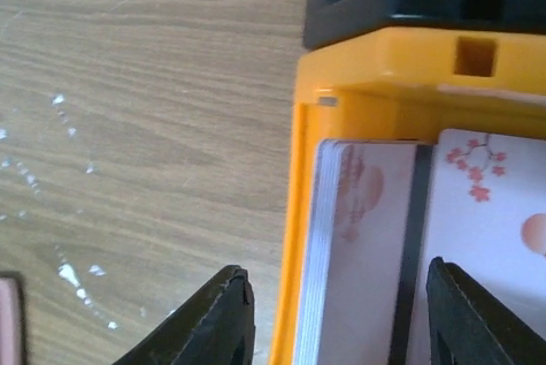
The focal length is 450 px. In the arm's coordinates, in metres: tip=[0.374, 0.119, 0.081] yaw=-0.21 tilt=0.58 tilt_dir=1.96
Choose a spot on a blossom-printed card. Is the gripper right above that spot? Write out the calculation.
Blossom-printed card: pixel (524, 210)
Going straight down, the gripper lands at: (383, 251)
Offset right in the picture ≈ 0.038 m
Offset up in the picture ≈ 0.010 m
Picture right, in the arm's axes = (cos(yaw), sin(yaw)) = (cos(-0.21), sin(-0.21)) = (0.978, -0.208)
Picture up, in the arm's axes = (-sin(yaw), cos(yaw)) = (0.208, 0.978)
Move = offset right × picture right + offset up × picture up = 0.038 × (0.978, -0.208) + 0.010 × (0.208, 0.978) = (0.039, 0.002) m
Target = tip + move = (0.374, 0.119) + (0.039, 0.002) = (0.413, 0.121) m
Length of the move = √(0.039² + 0.002²) = 0.039 m
Lined up (within 0.02 m)? 0.039 ≥ 0.02, so no
